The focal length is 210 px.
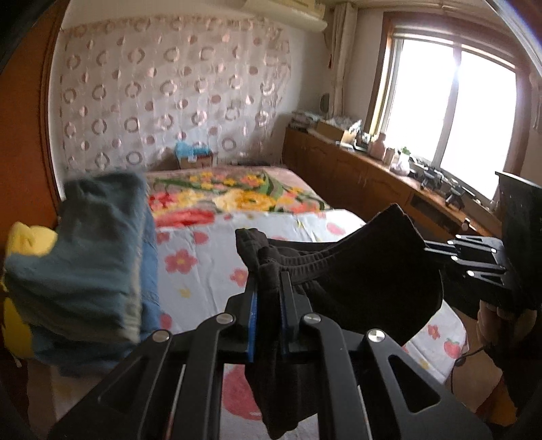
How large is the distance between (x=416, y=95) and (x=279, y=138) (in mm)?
1525

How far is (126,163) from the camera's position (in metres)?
1.523

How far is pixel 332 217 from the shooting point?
1.708ft

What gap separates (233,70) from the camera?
1.505m

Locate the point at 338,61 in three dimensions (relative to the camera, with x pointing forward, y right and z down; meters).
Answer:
(1.548, 0.698, -1.674)

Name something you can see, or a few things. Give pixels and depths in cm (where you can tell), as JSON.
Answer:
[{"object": "bed", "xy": [203, 271], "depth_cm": 31.0}, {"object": "window", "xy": [451, 112]}]

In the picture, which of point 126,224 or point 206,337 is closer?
point 206,337

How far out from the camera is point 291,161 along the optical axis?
2176mm

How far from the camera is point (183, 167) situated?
64.64 inches

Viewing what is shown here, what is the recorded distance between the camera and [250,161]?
2.103 m

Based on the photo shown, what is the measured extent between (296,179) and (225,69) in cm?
123.6

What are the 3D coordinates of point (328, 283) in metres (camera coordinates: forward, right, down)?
(0.159, 0.047, 0.047)

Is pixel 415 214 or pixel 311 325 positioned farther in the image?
pixel 415 214

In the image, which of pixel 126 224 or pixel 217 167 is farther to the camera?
pixel 217 167

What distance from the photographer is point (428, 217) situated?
1044mm

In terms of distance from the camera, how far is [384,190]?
1.310 metres

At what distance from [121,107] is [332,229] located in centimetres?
188.1

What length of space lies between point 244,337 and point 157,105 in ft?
6.432
